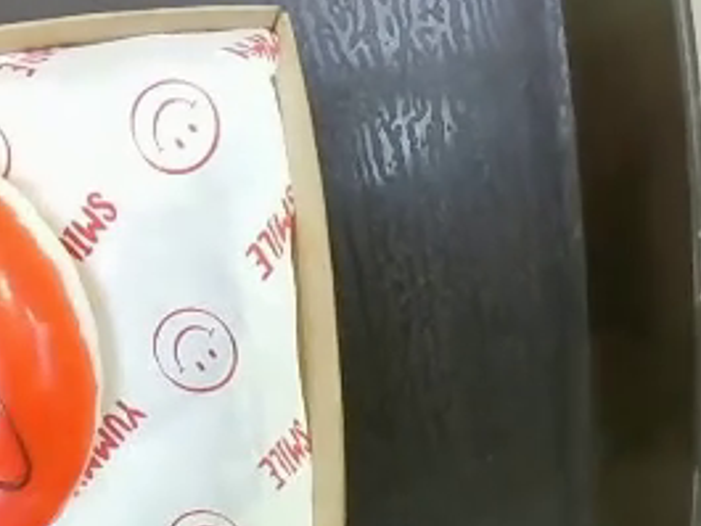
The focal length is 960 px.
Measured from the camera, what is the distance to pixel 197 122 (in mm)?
196

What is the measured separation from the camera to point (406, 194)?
0.727ft

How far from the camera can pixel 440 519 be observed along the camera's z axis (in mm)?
231

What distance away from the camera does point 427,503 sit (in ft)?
0.755

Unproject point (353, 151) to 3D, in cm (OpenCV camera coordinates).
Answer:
(0.1, -2.5, 21.9)

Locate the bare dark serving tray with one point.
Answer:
(498, 239)

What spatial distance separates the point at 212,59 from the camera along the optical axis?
19.5cm

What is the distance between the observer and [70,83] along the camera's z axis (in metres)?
0.191

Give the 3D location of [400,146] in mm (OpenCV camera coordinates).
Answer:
(12, -27, 220)

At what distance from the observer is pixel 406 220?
0.730 feet

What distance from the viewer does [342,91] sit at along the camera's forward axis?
217mm
